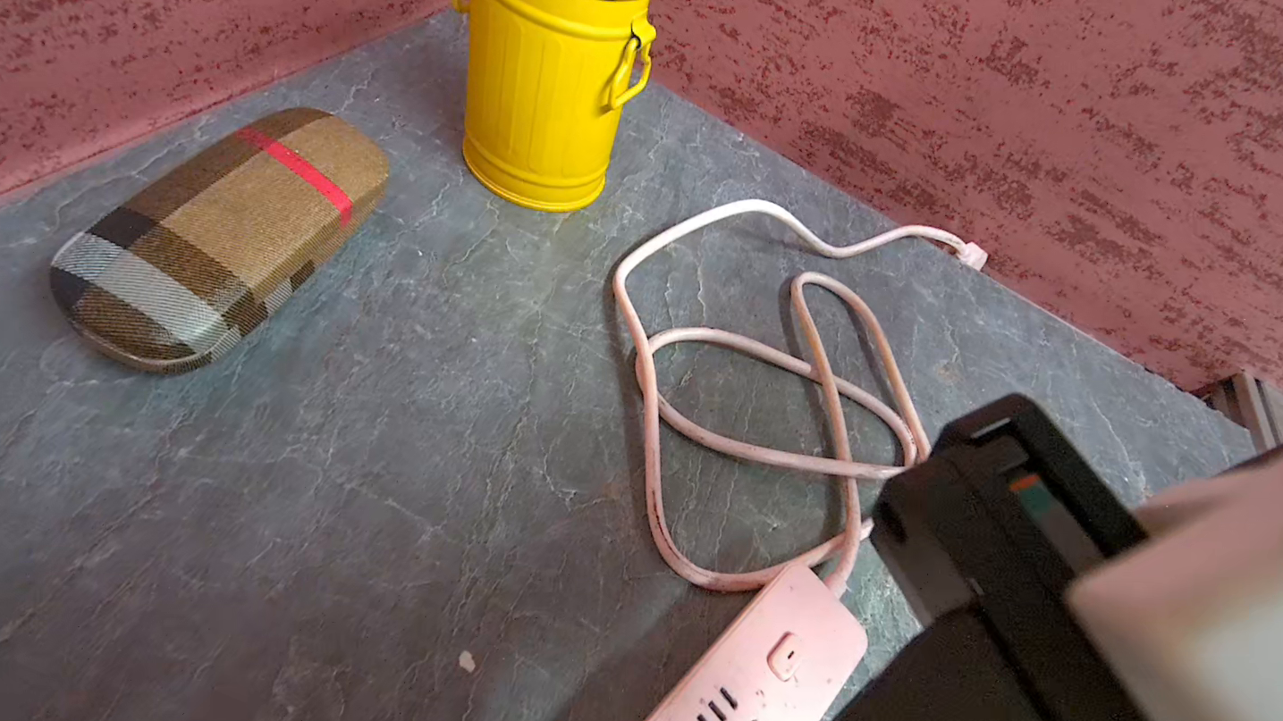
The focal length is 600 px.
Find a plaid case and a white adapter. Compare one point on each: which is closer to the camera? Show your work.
Plaid case: pixel (186, 267), depth ≈ 23.9 cm
White adapter: pixel (752, 699), depth ≈ 21.7 cm
Depths: 21.7 < 23.9
Closer: white adapter
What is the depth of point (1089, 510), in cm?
9.1
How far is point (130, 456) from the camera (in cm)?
22.8
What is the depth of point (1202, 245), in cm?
48.8
